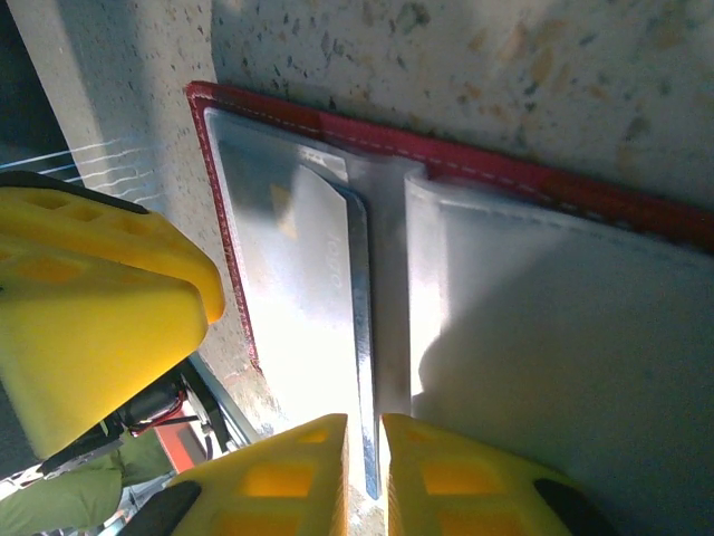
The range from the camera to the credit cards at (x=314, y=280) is 3.7 inches.
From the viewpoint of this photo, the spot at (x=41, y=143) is 21.2 inches away.
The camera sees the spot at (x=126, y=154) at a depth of 9.7 inches.
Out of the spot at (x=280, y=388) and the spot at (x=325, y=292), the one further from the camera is the spot at (x=280, y=388).
